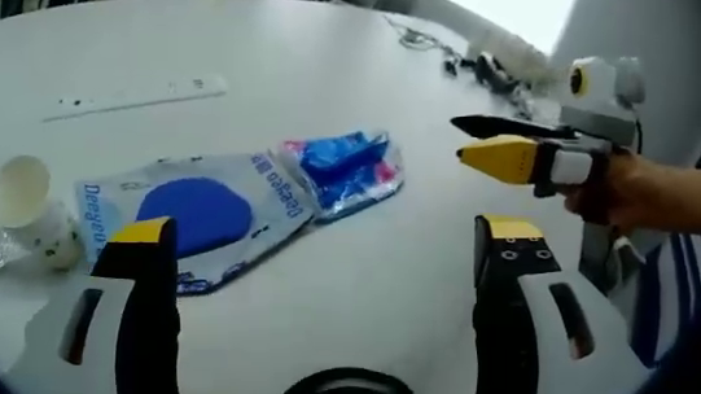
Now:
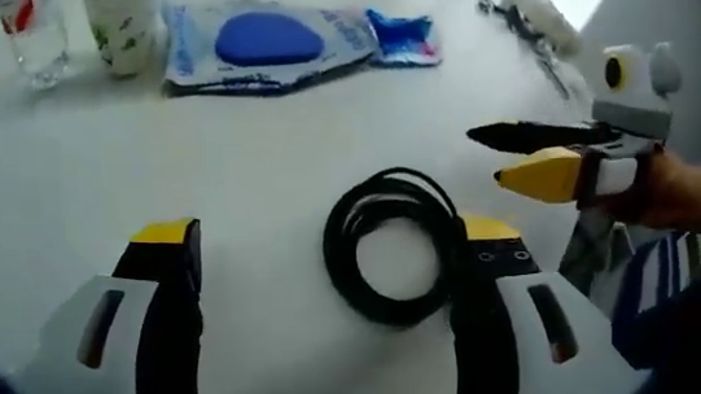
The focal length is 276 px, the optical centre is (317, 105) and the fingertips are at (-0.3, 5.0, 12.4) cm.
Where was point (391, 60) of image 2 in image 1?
[339, 209]
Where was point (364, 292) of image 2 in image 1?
out of view
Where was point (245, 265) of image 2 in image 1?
out of view
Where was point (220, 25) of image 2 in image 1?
[139, 204]
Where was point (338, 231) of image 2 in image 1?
out of view
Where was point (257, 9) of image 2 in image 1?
[177, 176]
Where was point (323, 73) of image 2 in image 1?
[252, 262]
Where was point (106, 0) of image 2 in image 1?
[15, 227]
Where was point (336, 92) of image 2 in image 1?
[271, 275]
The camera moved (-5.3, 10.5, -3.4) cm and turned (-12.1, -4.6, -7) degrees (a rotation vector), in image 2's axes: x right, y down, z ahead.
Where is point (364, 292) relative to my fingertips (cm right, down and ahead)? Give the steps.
Match in image 1: out of view, so can't triangulate
Estimated depth ≈ 13.6 cm
Right of the camera ≈ 2.9 cm
Down from the camera ≈ 11.2 cm
From the fingertips = (right, down, depth) - fingertips = (2.9, 11.2, 13.6) - (-0.3, 5.0, 12.4) = (3.2, 6.2, 1.2) cm
Between the fingers? no
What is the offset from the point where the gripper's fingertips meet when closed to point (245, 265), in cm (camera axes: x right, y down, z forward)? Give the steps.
Match in image 1: out of view, so can't triangulate
Estimated depth ≈ 13.6 cm
Right of the camera ≈ -4.1 cm
Down from the camera ≈ 9.2 cm
From the fingertips = (right, down, depth) - fingertips = (-4.1, 9.2, 13.6) - (-0.3, 5.0, 12.4) = (-3.8, 4.2, 1.2) cm
Between the fingers? no
